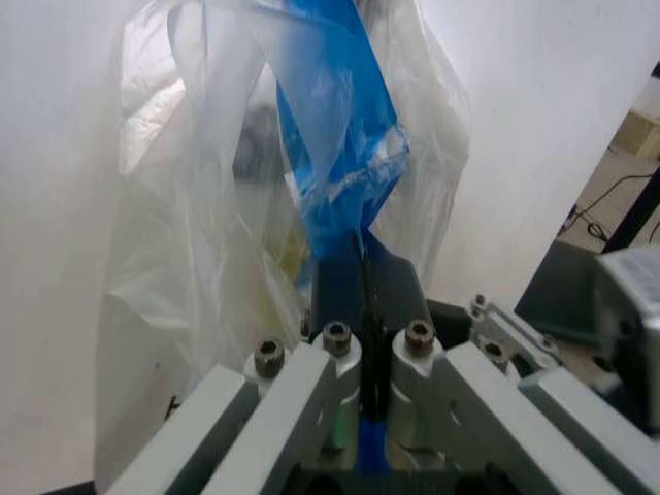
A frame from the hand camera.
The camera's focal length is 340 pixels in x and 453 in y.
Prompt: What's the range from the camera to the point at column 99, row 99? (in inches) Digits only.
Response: 9.8

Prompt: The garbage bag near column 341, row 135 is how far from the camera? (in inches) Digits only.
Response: 4.6

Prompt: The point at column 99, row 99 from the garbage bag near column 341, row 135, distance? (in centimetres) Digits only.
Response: 22.7

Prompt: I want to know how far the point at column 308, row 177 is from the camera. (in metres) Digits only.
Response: 0.122

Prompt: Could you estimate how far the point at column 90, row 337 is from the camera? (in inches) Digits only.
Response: 13.3

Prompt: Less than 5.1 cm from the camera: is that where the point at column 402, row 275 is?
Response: Nope.

